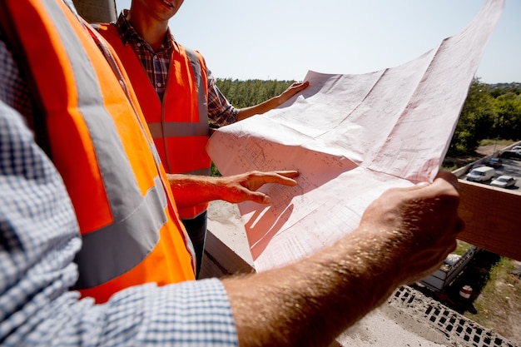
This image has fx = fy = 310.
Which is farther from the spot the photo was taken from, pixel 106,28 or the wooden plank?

Pixel 106,28

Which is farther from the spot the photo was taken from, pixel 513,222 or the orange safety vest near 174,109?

The orange safety vest near 174,109

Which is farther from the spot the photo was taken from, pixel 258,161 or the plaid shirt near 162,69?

The plaid shirt near 162,69

